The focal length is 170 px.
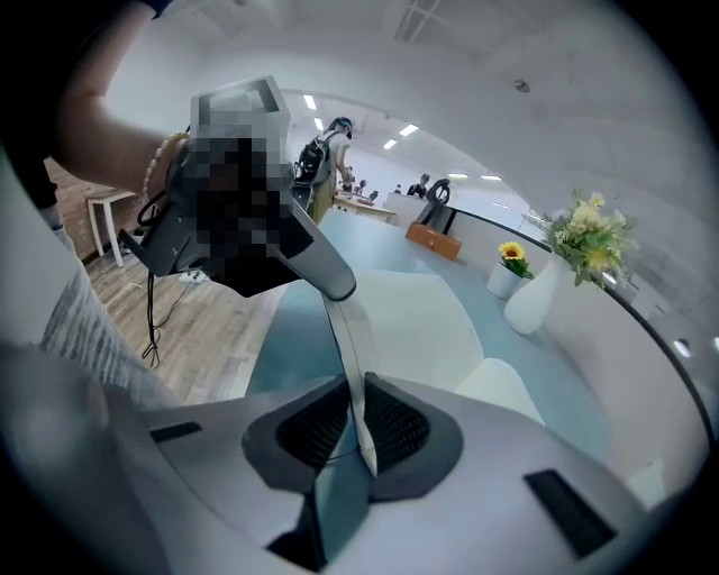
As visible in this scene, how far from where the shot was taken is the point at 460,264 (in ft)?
2.160

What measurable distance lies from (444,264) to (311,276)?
1.903 feet

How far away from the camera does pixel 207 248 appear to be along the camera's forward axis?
0.289 ft

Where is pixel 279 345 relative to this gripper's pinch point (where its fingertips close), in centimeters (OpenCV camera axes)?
(-7.1, 0.0, 4.5)

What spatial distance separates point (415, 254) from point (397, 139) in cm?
527.3

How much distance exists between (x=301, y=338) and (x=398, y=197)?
2328mm

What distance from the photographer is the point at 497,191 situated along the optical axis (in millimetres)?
3635

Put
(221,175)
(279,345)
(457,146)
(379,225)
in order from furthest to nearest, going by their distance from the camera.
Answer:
(457,146)
(379,225)
(279,345)
(221,175)

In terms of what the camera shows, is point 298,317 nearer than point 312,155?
Yes

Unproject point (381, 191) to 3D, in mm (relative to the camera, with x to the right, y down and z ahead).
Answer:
(672, -2992, 4666)

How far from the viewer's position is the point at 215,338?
0.816 meters

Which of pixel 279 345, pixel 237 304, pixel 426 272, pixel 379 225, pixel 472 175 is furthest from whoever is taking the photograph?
pixel 472 175

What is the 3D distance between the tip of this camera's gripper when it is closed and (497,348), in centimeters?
28.7

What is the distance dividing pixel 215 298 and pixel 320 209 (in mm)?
1214

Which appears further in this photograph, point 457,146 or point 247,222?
point 457,146

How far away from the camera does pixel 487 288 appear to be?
1.675 ft

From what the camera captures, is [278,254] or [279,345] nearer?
[278,254]

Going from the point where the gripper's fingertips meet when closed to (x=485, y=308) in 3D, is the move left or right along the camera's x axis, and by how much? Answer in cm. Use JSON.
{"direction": "right", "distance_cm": 32.5}

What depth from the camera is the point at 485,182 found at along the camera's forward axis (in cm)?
371.0

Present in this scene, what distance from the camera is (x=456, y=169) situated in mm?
3773

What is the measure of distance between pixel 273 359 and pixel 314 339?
45mm

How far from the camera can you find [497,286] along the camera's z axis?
471 millimetres

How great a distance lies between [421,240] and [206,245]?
0.753 metres

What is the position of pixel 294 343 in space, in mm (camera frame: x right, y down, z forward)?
(-64, 53, 159)

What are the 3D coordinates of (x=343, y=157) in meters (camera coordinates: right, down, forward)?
(-0.146, -1.220, 1.320)

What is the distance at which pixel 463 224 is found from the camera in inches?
36.36

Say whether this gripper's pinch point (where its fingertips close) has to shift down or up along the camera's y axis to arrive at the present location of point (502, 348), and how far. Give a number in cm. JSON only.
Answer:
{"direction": "down", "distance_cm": 5.3}
